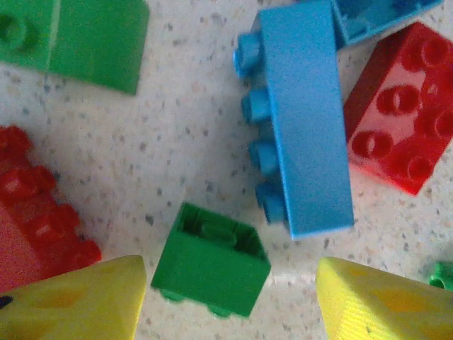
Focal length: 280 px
**depth from camera for the green lego @ (214, 265)
Answer in a sentence.**
The depth is 3.1 inches.

**depth from camera for the blue toy block @ (287, 57)
Answer in a sentence.**
The depth is 2.8 inches.

**What does the green lego @ (214, 265) measure across? Tell me briefly.**
Around 1.2 inches, I'd say.

